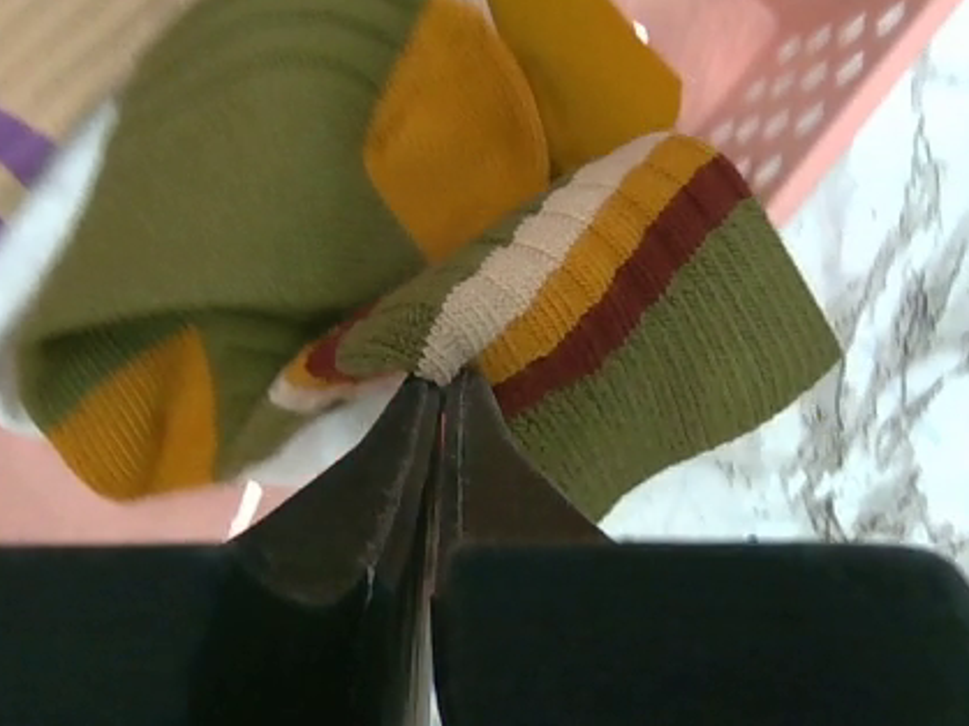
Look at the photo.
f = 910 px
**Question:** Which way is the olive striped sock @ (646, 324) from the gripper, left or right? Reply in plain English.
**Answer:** The olive striped sock @ (646, 324) is positioned to the gripper's right.

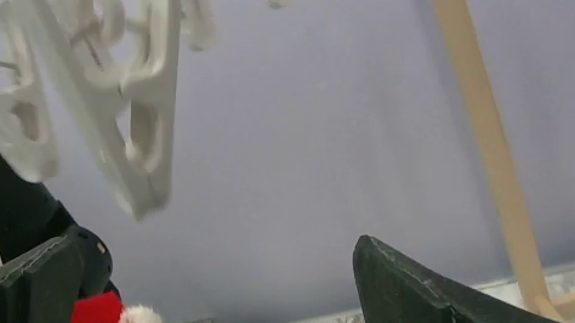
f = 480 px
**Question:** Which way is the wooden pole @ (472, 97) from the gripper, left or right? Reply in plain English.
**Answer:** The wooden pole @ (472, 97) is positioned to the gripper's right.

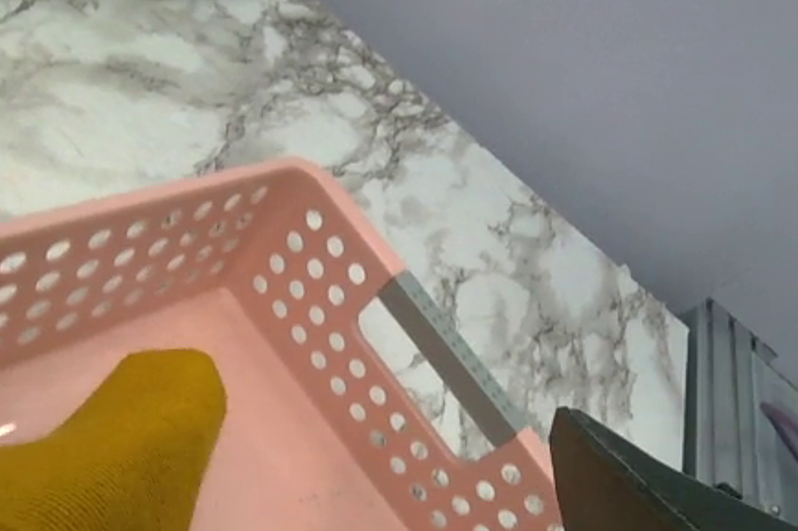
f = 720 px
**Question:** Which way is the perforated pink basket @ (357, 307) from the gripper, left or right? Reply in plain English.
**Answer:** The perforated pink basket @ (357, 307) is positioned to the gripper's left.

